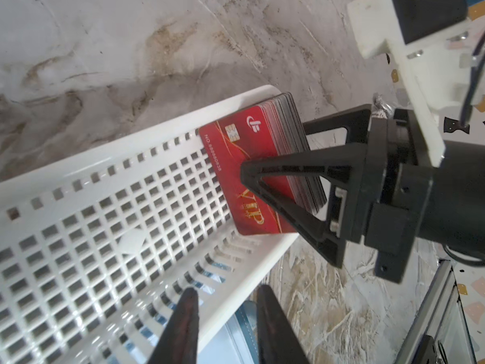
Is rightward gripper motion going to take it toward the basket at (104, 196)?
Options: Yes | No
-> No
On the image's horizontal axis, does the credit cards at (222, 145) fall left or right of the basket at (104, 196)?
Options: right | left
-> right
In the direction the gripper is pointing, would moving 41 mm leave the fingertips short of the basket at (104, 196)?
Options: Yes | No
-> Yes
